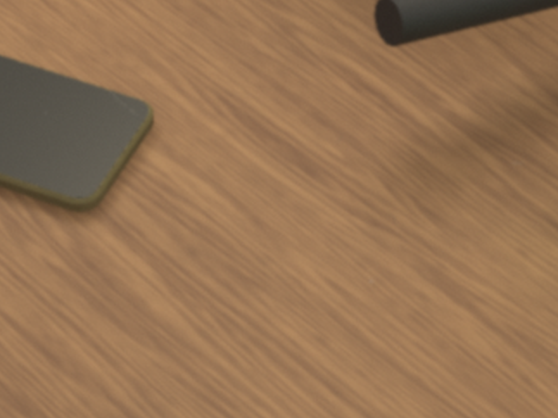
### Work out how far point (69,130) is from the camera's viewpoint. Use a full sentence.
The depth of point (69,130) is 100 cm.

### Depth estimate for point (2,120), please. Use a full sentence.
The depth at point (2,120) is 101 cm.

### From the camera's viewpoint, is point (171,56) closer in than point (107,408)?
No.

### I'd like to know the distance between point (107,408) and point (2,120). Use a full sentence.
A straight line from point (107,408) to point (2,120) would be 16 cm long.

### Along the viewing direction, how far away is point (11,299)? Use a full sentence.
Relative to the camera, point (11,299) sits at a depth of 95 cm.

